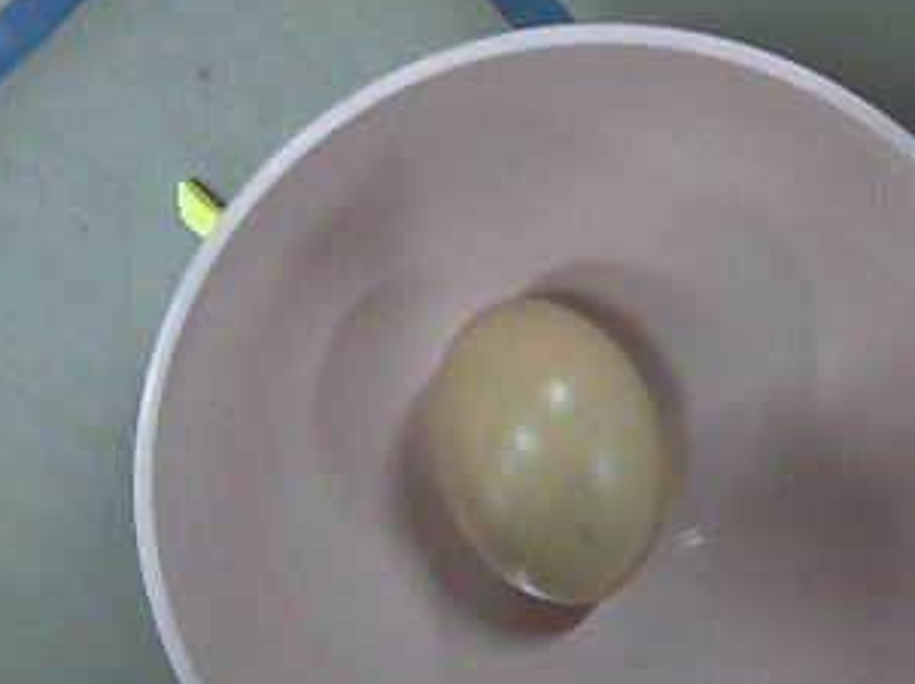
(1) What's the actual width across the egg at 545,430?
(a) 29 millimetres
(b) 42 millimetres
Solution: (b) 42 millimetres
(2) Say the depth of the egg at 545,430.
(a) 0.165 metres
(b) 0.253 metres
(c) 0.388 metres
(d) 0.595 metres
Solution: (b) 0.253 metres
